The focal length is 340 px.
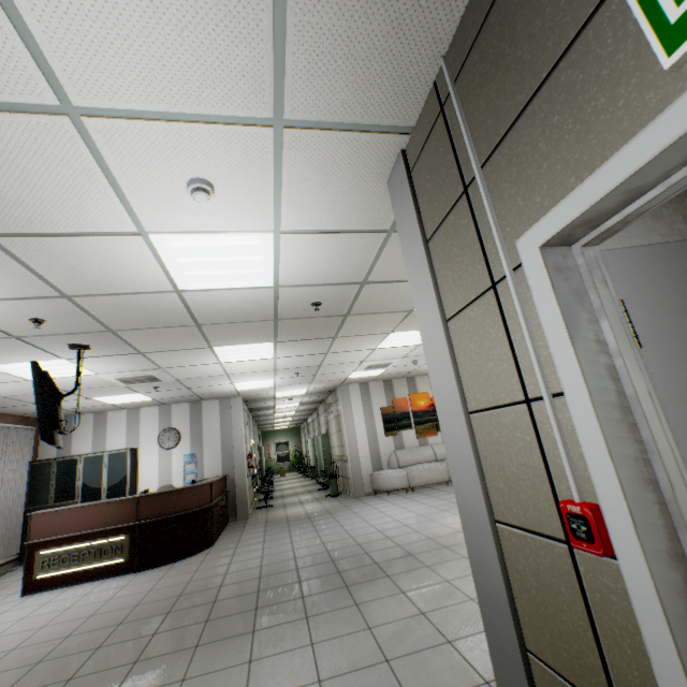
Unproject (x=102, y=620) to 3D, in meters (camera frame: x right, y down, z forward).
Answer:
(-2.79, 3.21, 3.98)

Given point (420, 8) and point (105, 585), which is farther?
point (105, 585)

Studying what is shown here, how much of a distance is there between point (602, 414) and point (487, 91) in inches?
51.9

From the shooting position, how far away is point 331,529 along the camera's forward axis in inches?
261

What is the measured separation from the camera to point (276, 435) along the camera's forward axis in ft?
88.8

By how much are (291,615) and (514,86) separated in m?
4.39

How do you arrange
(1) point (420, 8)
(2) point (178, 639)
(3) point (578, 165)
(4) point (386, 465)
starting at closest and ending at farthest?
(3) point (578, 165) → (1) point (420, 8) → (2) point (178, 639) → (4) point (386, 465)

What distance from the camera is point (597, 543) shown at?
1.05m

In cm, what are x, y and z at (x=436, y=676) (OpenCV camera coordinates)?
(61, 220, 227)

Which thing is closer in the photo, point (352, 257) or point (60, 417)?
point (352, 257)

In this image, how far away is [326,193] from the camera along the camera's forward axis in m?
2.49

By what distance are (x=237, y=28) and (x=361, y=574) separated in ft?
16.4

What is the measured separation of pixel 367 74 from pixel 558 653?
2636 mm

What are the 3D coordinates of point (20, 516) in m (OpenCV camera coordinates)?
(-7.34, 3.94, 7.81)

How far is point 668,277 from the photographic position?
121cm

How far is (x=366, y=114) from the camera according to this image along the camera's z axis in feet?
6.32

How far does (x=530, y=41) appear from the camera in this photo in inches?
46.6

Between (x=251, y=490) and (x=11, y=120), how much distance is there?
1149 centimetres

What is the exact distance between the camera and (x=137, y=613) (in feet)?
13.3

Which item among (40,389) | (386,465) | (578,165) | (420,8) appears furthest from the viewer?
(386,465)

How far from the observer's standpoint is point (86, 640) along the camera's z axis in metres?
3.55

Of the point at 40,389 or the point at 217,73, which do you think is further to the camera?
the point at 40,389

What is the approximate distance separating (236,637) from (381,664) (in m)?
1.49
